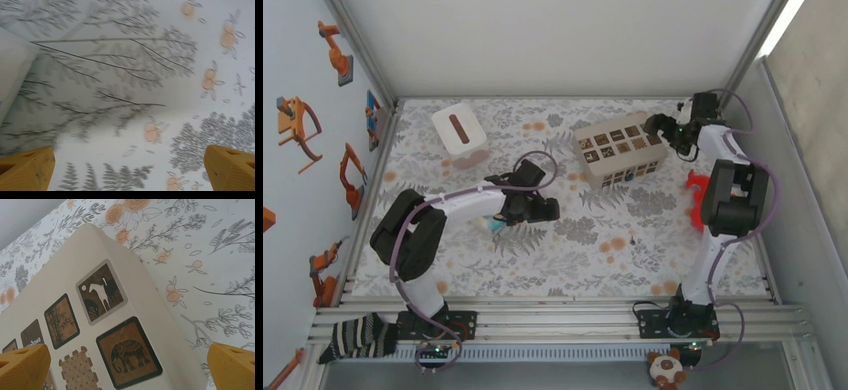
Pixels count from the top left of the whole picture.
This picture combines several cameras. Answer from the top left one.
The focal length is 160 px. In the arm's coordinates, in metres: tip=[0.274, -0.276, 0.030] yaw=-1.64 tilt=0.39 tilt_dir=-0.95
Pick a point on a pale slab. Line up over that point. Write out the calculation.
Pale slab: pixel (12, 67)
Going straight down, the gripper lands at: (119, 137)
Gap right in the image ≈ -0.058 m
Gap up in the image ≈ 0.052 m
Image right, in the arm's axes = (cos(yaw), sin(yaw)) = (cos(-1.64), sin(-1.64)) = (-0.069, -0.998)
Image up, in the arm's axes = (-sin(yaw), cos(yaw)) = (0.998, -0.069)
Move = gap right × image right + gap up × image up = -0.058 × (-0.069, -0.998) + 0.052 × (0.998, -0.069) = (0.056, 0.054) m
Goal = tip + move = (0.274, -0.276) + (0.056, 0.054) = (0.330, -0.222) m
Length of the move = √(0.056² + 0.054²) = 0.078 m
Lined up already (within 0.02 m)? 0.078 ≥ 0.02, so no
